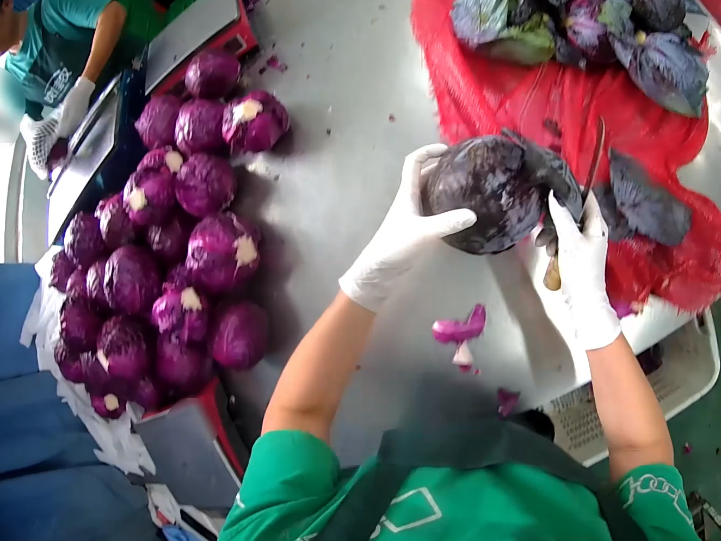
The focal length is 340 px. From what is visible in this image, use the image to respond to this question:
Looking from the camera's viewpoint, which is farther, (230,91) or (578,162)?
(230,91)

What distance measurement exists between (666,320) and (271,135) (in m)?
0.71

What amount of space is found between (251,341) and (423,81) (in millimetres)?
488

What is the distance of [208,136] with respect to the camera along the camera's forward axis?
50.6cm

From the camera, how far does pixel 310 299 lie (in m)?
0.55

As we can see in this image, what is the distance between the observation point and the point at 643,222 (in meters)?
0.36

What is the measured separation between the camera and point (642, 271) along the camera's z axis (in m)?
0.34

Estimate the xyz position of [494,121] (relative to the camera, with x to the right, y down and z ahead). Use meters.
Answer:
(0.188, -0.219, 0.424)

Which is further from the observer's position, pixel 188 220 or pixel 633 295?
pixel 188 220

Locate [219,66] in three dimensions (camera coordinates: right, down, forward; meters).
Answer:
(-0.273, -0.358, 0.487)

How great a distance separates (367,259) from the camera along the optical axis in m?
0.34

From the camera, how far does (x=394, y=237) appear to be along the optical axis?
1.063 ft

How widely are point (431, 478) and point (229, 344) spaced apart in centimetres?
34.8

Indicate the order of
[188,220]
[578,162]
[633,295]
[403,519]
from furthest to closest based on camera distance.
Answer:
[188,220]
[578,162]
[633,295]
[403,519]

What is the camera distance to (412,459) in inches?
9.83

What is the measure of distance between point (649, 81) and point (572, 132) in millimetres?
167

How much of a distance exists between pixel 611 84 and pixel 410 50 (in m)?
0.35

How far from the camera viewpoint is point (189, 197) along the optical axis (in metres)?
0.49

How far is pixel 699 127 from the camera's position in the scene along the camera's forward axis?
0.29m

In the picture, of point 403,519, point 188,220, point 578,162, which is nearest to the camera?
point 403,519

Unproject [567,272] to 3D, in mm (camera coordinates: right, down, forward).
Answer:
(201, 3, 284)

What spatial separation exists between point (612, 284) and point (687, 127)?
346 mm
